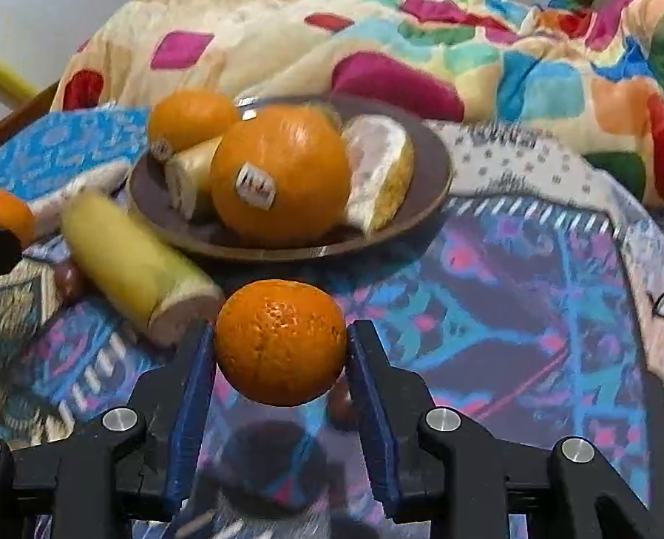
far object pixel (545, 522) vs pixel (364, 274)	pixel (364, 274)
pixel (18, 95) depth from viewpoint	114.0 centimeters
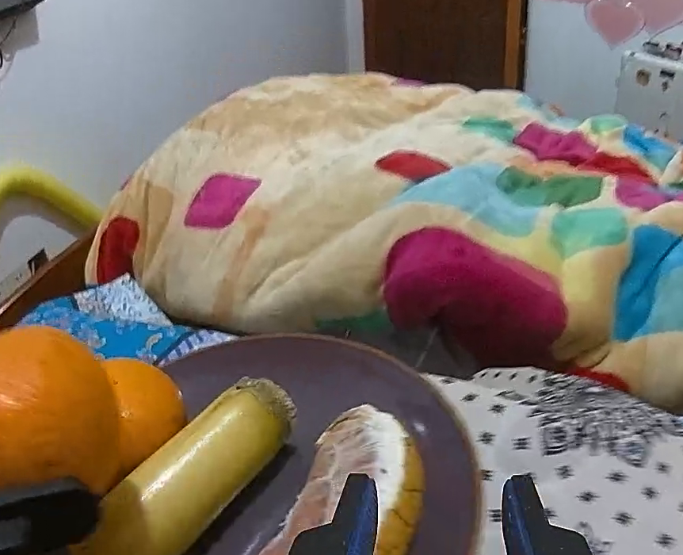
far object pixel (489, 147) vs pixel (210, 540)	pixel (489, 147)
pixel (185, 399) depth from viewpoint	23.8 centimeters
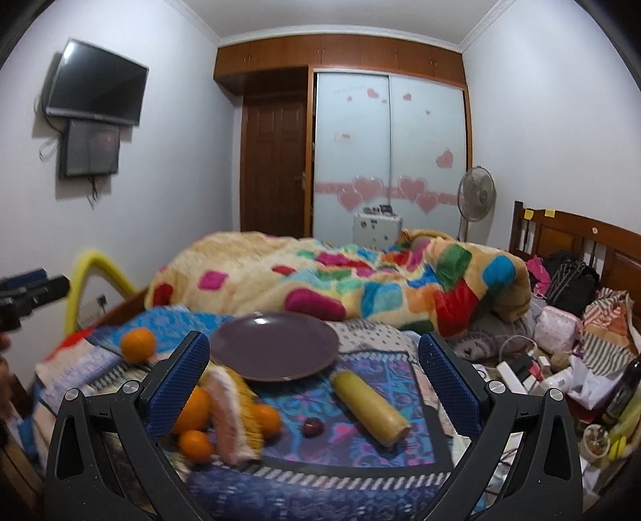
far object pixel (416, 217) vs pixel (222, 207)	pixel (222, 207)
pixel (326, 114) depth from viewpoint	195.3 centimeters
